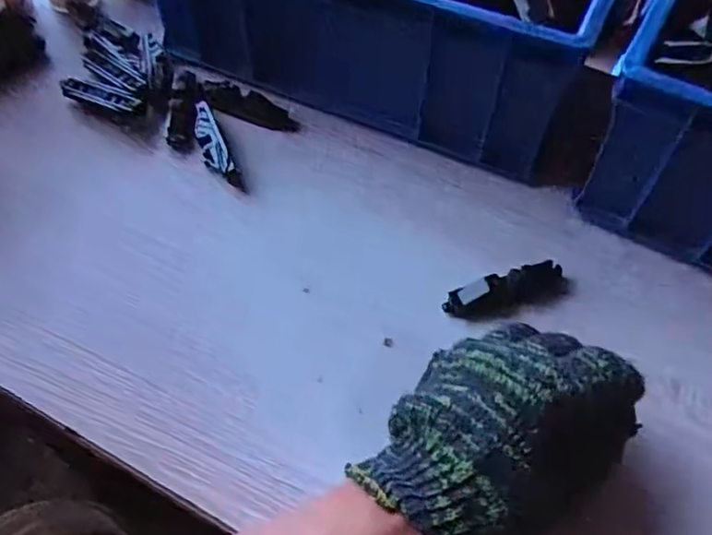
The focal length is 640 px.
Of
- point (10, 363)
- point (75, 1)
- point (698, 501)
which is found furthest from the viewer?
point (75, 1)

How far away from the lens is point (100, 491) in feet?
3.014

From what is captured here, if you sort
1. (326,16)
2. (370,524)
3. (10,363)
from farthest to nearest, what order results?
1. (326,16)
2. (10,363)
3. (370,524)

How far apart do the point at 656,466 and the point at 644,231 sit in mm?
159

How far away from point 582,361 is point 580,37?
0.191 m

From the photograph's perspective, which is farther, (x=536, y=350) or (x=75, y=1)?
(x=75, y=1)

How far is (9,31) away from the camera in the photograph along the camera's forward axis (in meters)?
0.560

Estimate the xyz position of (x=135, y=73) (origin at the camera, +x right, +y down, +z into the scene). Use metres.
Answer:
(-0.176, -0.155, 0.510)

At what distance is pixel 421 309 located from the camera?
0.416m

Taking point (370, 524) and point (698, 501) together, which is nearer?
point (370, 524)

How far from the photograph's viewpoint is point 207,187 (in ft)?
1.545

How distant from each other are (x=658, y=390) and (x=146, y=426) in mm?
306

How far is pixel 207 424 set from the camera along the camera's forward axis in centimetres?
38.1

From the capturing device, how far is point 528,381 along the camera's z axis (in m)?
0.292

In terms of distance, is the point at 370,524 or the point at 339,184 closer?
the point at 370,524

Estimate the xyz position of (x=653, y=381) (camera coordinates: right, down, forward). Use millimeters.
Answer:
(180, 69, 387)

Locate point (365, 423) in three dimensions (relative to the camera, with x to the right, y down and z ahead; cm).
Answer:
(0.6, 9.1, 37.3)

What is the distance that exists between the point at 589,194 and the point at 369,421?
220 mm

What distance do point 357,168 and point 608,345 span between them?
0.213 metres

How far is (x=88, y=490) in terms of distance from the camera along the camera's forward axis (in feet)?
2.955

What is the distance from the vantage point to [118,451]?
1.189ft

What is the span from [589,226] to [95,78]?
1.295 ft

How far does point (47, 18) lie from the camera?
0.575m
